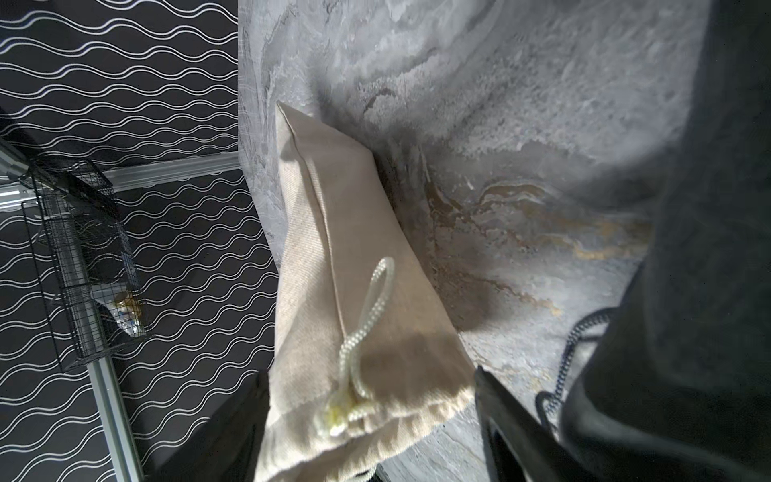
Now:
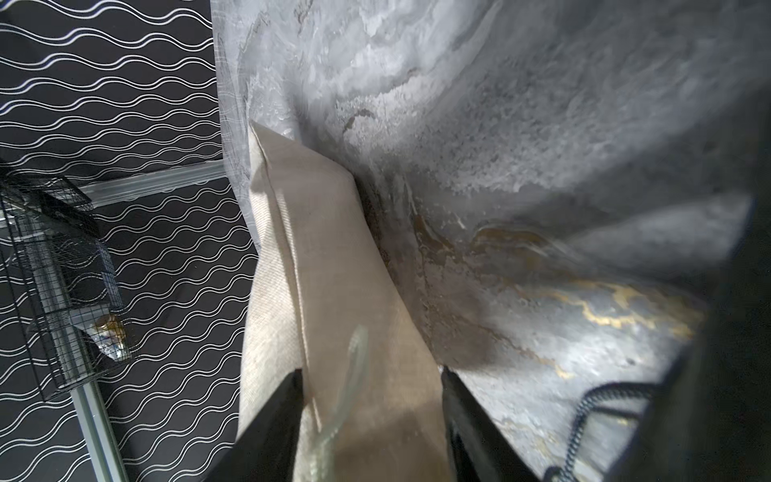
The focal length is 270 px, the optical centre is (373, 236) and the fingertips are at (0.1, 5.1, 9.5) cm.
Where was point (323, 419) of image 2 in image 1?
[351, 331]
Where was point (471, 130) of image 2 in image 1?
[481, 99]
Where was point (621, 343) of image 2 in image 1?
[605, 273]
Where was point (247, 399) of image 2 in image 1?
[282, 337]
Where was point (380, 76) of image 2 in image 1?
[401, 57]
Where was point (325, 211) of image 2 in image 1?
[348, 177]
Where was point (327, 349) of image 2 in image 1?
[352, 281]
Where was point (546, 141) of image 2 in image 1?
[545, 103]
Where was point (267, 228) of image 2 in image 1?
[299, 188]
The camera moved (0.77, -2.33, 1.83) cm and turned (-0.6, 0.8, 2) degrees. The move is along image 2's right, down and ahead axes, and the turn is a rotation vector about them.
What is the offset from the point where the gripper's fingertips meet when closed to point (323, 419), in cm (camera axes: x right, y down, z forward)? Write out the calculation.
Same point in image 1: (351, 331)
Lens distortion: small
Corrected for the turn = (351, 331) rotated by (0.6, -0.8, -2) degrees = (351, 329)
Parallax in y = 329 - 419 = -90 px
Pixels from centre = 329 - 236 = 93 px
Depth = (focal length × move down - pixels from centre × move ahead) / parallax = (270 × (-2.33) - 93 × 1.83) / (-90) = (-629.1 - 170.19) / (-90) = -799.29 / (-90) = 8.9 cm
Right of the camera ≈ -1.6 cm
Down from the camera ≈ 5.6 cm
From the fingertips = (right, down, depth) - fingertips = (-1.6, 5.6, 8.9) - (0.1, 5.1, 9.5) = (-1.7, 0.5, -0.6) cm
Between the fingers? yes
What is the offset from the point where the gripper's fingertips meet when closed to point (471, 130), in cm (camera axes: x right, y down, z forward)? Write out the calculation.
Same point in image 1: (481, 99)
Lens distortion: small, but non-square pixels can throw off triangulation
Depth ≈ 10.8 cm
Right of the camera ≈ 3.9 cm
Down from the camera ≈ -4.0 cm
From the fingertips = (right, down, depth) - fingertips = (3.9, -4.0, 10.8) - (0.1, 5.1, 9.5) = (3.8, -9.1, 1.3) cm
Between the fingers? no
